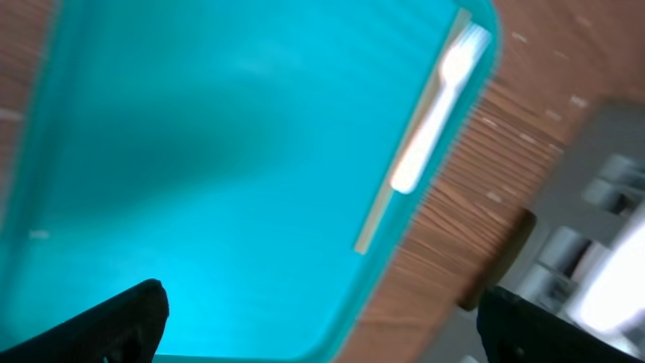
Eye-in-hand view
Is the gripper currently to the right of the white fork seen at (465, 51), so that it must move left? Nope.
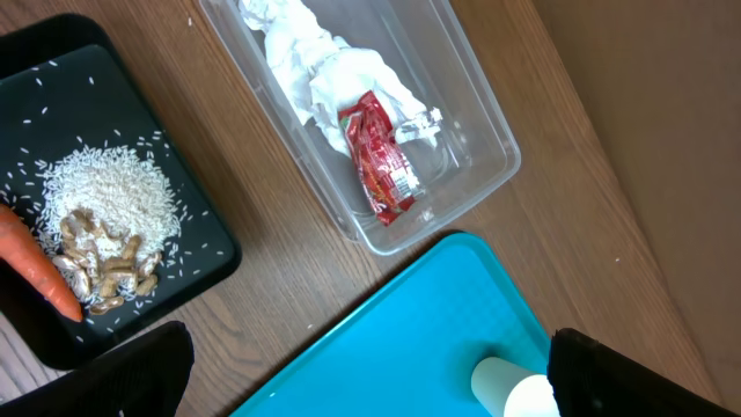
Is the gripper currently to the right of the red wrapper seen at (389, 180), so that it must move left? Nope.
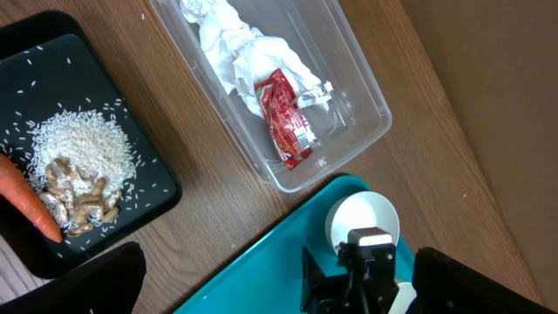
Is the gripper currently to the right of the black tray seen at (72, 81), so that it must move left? Yep.
